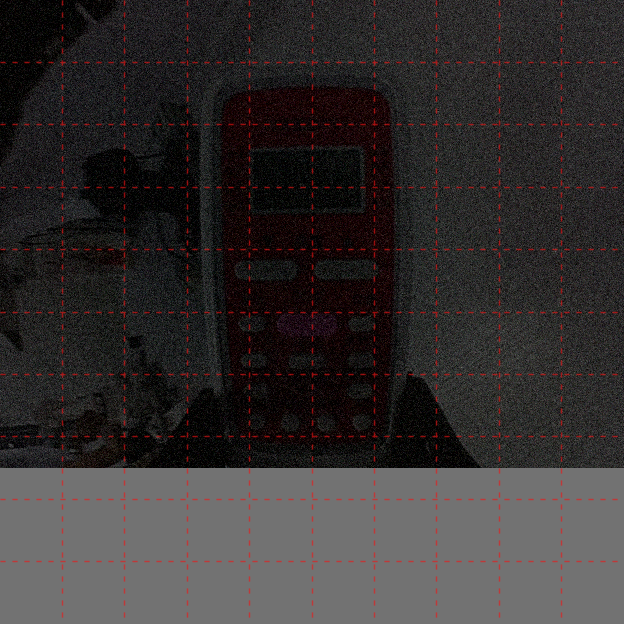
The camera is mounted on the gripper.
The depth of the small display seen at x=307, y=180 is 3.0 inches.
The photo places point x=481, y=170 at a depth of 7.7 inches.
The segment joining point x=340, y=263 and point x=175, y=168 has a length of 19.0 inches.
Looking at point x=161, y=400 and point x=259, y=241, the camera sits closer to point x=259, y=241.
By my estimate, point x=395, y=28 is 9.3 inches from the camera.
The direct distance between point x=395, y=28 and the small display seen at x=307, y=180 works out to 9.4 inches.
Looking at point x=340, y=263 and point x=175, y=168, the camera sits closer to point x=340, y=263.
